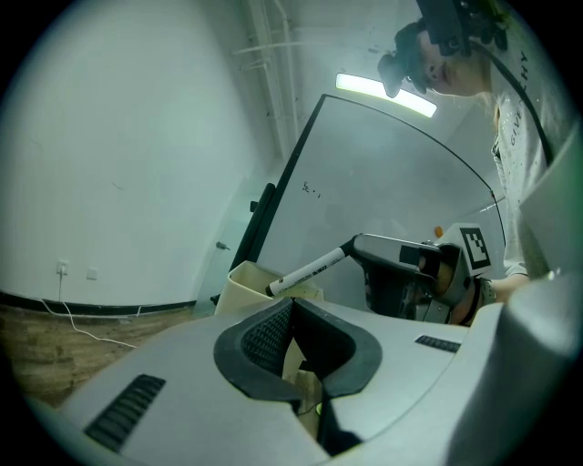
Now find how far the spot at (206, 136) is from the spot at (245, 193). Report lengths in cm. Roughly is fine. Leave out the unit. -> 120
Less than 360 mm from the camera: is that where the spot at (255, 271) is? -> yes
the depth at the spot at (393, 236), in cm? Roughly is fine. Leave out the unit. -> 27
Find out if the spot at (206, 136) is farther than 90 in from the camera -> no
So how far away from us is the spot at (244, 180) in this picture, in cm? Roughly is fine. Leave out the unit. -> 225
